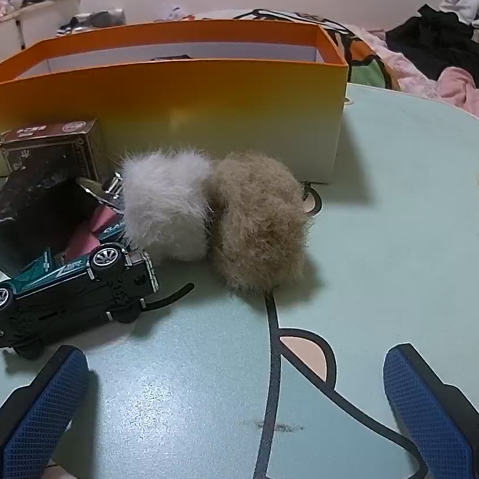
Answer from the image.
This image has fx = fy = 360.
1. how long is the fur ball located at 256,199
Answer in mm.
around 55 mm
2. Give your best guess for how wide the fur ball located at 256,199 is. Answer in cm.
around 3.6 cm
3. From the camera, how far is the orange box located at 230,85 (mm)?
around 158 mm
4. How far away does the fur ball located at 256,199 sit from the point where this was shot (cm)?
around 12.7 cm
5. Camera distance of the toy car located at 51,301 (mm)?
around 113 mm
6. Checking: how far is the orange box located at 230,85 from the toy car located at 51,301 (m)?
around 0.124 m
